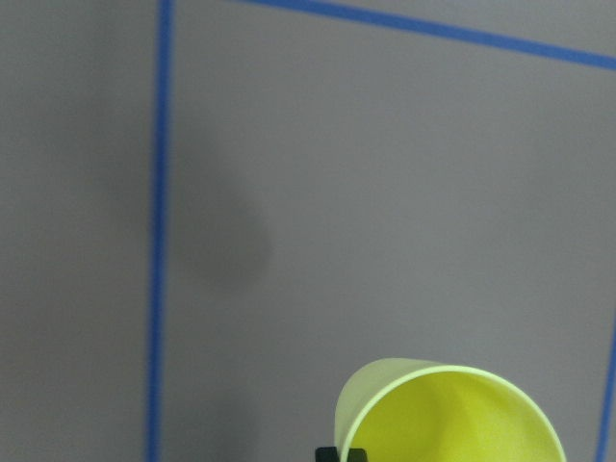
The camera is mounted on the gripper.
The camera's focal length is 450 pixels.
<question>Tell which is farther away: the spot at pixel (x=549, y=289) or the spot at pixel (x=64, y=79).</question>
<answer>The spot at pixel (x=549, y=289)</answer>
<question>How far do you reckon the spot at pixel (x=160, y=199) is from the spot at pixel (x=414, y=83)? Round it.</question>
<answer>20 cm</answer>
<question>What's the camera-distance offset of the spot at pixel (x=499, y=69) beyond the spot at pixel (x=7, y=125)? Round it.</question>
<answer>5 cm</answer>
